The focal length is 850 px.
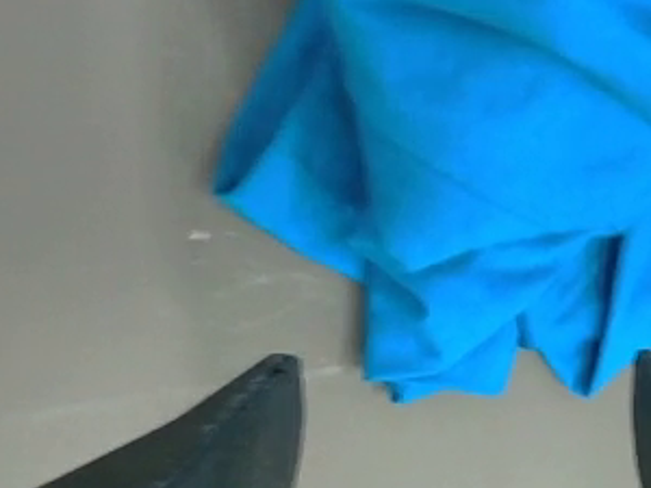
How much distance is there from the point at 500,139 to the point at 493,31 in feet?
0.079

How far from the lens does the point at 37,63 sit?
0.202 metres

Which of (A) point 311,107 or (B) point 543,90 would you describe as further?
(A) point 311,107

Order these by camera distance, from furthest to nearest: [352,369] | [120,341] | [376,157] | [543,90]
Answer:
1. [352,369]
2. [120,341]
3. [376,157]
4. [543,90]

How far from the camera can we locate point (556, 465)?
28.6cm

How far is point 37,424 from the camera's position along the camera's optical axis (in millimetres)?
215

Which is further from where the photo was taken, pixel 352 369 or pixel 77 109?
pixel 352 369

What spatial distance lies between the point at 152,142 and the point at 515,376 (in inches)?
5.36

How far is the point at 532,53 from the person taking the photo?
0.173 m

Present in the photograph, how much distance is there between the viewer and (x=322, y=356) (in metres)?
0.243

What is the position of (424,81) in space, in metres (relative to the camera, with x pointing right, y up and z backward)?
(0.021, 0.035, -0.183)

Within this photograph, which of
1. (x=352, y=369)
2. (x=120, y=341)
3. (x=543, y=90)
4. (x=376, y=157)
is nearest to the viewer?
(x=543, y=90)

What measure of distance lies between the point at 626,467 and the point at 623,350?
5.3 centimetres

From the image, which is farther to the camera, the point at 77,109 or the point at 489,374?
the point at 489,374

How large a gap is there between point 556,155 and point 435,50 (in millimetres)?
37

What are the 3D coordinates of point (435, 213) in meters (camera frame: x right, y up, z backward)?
(0.026, 0.007, -0.199)

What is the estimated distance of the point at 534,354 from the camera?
27.4 cm

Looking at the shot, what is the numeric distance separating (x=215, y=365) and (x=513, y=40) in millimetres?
116

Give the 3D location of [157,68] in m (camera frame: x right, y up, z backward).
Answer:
(-0.039, 0.042, -0.213)

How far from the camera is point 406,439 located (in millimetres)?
259

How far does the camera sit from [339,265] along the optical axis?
23.7 cm

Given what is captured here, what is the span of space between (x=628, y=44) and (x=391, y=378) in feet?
0.390

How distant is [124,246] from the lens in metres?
0.216
